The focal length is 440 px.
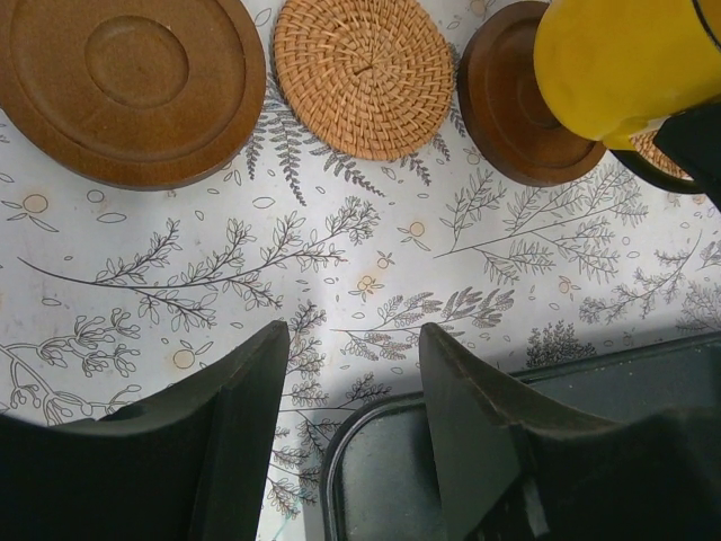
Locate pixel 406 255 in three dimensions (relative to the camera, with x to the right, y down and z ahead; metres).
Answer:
(0.023, -0.012, 0.237)

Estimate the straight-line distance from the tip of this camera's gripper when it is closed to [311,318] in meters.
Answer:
0.073

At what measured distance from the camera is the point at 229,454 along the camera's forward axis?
86 mm

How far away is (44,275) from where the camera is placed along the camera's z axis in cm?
18.1

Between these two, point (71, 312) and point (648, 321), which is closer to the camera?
point (71, 312)

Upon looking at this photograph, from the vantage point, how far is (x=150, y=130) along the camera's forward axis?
18.8cm

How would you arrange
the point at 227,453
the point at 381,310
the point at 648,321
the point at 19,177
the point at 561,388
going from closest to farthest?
the point at 227,453
the point at 19,177
the point at 381,310
the point at 561,388
the point at 648,321

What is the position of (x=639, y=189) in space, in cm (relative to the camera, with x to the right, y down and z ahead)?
(18.8, -6.0, 29.7)

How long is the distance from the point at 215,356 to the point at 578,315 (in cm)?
21.8

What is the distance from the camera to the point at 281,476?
0.697ft

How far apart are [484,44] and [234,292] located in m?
0.193

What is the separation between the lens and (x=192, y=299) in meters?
0.201

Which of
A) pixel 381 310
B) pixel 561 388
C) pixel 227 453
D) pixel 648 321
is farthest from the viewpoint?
pixel 648 321

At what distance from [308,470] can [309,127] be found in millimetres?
169

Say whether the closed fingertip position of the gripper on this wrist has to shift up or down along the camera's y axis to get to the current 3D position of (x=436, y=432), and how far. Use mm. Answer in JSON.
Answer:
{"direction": "down", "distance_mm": 24}

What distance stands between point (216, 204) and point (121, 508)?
0.552 ft

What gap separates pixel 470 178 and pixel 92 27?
0.638 ft

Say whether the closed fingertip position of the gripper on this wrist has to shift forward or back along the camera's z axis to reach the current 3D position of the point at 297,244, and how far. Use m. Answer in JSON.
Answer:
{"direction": "forward", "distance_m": 0.068}

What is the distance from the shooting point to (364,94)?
0.224 m

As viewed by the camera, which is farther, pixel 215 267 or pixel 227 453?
pixel 215 267

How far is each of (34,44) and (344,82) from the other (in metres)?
0.131

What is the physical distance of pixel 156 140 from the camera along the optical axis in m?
0.189

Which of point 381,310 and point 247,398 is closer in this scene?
point 247,398

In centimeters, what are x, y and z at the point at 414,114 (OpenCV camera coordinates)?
(2.7, -8.7, 23.4)

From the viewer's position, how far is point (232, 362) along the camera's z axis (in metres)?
0.106

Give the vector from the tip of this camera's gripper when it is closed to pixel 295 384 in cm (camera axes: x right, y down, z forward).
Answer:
(-3.0, 3.5, 6.7)

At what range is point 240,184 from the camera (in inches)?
8.22
